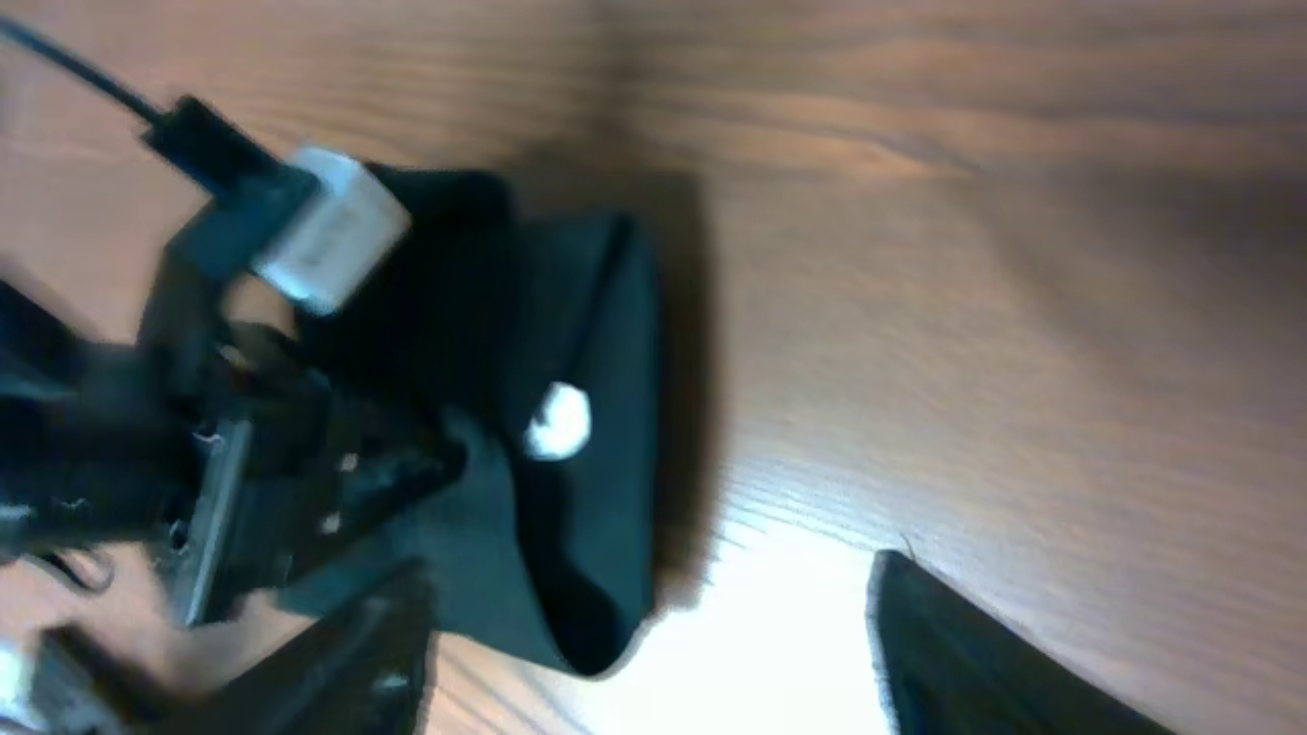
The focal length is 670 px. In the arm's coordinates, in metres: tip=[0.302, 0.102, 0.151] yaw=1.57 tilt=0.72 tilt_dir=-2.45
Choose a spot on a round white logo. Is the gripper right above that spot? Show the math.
Round white logo: pixel (556, 421)
Going straight down, the gripper lands at: (873, 506)
Offset right in the image ≈ -0.115 m
Offset up in the image ≈ 0.030 m
Image right, in the arm's axes = (cos(yaw), sin(yaw)) = (cos(1.57), sin(1.57)) = (0.001, 1.000)
Image up, in the arm's axes = (-sin(yaw), cos(yaw)) = (-1.000, 0.001)
Move = offset right × image right + offset up × image up = -0.115 × (0.001, 1.000) + 0.030 × (-1.000, 0.001) = (-0.030, -0.115) m
Target = tip + move = (0.302, 0.102) + (-0.030, -0.115) = (0.272, -0.013) m
Length of the move = √((-0.030)² + (-0.115)²) = 0.119 m
Lined up (within 0.02 m)? 0.119 ≥ 0.02, so no
